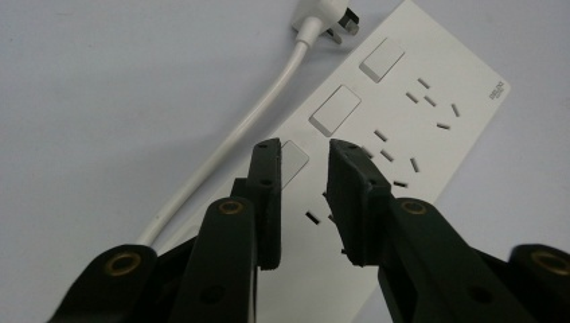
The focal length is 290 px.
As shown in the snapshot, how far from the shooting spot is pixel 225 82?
17.3cm

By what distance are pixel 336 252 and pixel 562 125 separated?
7.74 inches

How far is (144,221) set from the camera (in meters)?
0.15

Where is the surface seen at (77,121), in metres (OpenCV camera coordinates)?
(-0.110, -0.021, 0.154)

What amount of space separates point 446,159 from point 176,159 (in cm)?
14.6

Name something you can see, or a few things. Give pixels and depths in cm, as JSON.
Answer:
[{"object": "plug", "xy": [330, 16], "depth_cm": 16.2}]

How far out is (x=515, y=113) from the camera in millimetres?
200

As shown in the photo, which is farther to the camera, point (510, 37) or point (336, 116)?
point (510, 37)

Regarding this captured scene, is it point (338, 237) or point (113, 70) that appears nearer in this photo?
point (338, 237)

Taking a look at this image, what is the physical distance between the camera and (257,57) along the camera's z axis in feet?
0.59

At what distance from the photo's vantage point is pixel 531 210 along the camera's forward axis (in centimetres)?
18.3

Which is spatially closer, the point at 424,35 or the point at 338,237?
the point at 338,237

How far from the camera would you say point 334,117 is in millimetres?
149

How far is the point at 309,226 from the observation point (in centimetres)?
13.5

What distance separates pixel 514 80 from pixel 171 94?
23.4 cm

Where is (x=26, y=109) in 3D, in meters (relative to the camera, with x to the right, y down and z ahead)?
(-0.135, -0.027, 0.152)

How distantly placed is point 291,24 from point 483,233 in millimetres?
176

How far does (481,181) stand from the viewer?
0.18 meters
